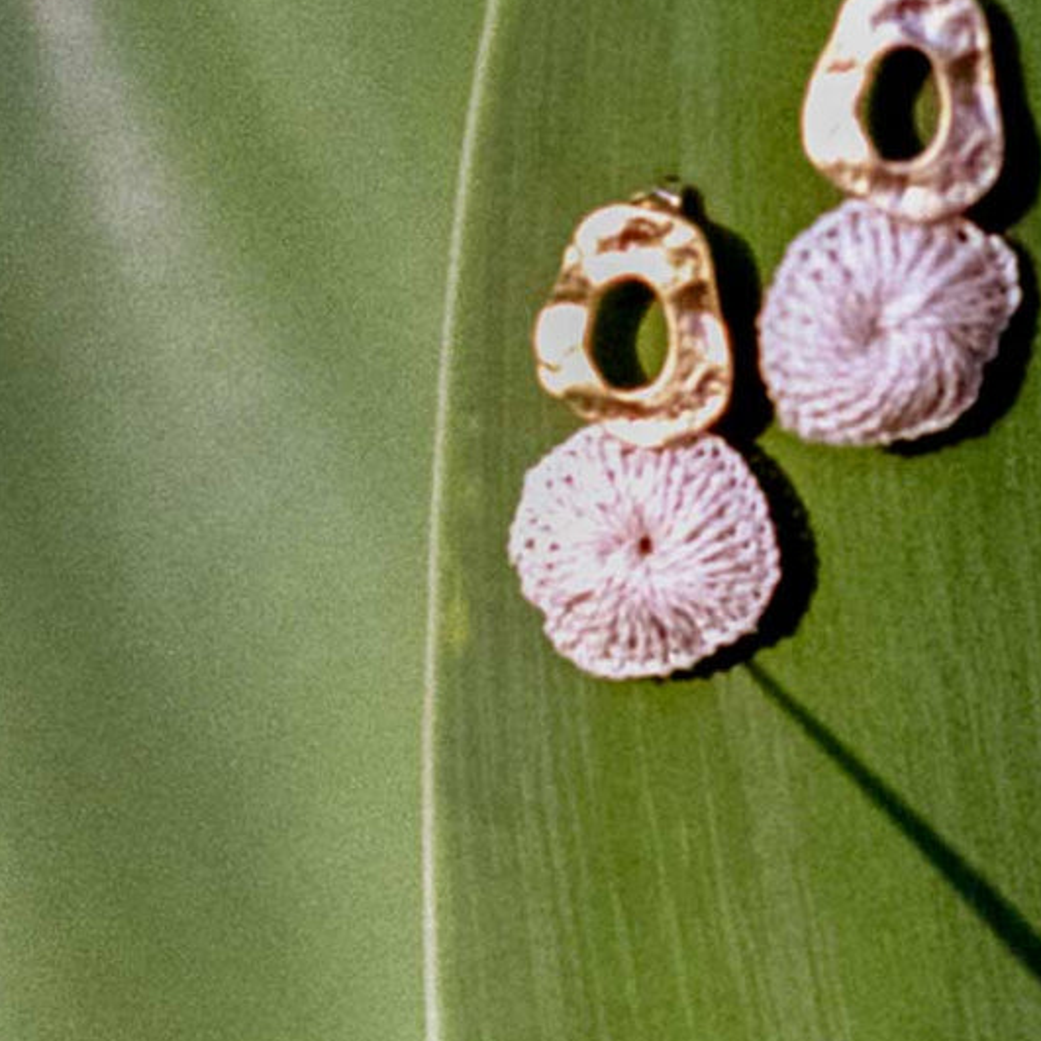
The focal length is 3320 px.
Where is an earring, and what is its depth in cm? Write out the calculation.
Pixel: (644, 463)
Edges: (636, 200), (647, 675)
Apparent span = √((647 - 636)² + (675 - 200)²) = 475 px
Actual span ≈ 4.5 cm
Distance = focal length × actual span / apparent span = 3320 × 4.5 / 475 = 31.5 cm
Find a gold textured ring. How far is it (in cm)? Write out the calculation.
Pixel: (683, 306)
Edges: (628, 200), (649, 447)
Apparent span = √((649 - 628)² + (447 - 200)²) = 248 px
Actual span ≈ 2.3 cm
Distance = focal length × actual span / apparent span = 3320 × 2.3 / 248 = 30.8 cm
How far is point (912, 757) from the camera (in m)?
0.308
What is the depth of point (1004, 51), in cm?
30.3
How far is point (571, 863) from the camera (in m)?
0.314
